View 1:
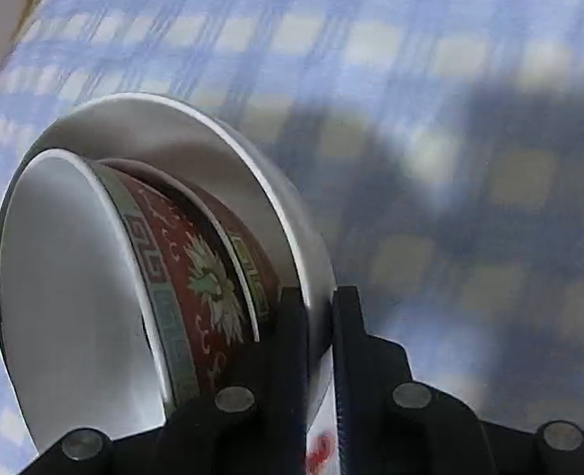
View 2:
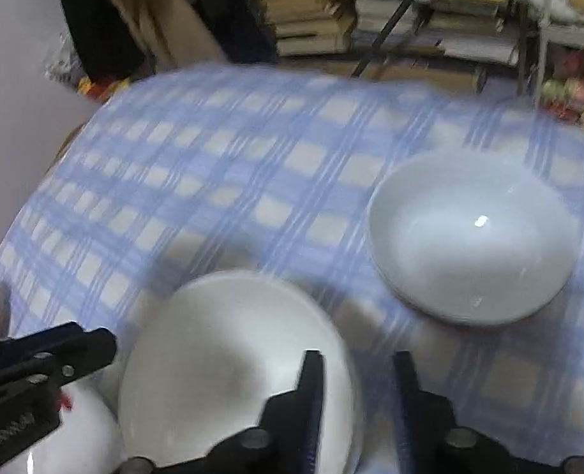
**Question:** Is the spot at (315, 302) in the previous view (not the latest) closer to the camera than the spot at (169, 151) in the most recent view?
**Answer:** yes

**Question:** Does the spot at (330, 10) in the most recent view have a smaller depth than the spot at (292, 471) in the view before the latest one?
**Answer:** no

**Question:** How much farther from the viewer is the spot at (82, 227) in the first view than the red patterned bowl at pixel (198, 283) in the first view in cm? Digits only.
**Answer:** 4.5

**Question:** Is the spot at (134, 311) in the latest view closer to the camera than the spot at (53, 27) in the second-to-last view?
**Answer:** yes

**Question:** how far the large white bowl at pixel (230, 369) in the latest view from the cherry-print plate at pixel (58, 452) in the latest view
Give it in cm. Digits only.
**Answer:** 19.1

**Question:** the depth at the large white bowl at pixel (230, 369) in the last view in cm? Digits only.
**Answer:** 22.2

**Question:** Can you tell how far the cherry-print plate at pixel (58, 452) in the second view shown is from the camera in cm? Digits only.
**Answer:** 24.8

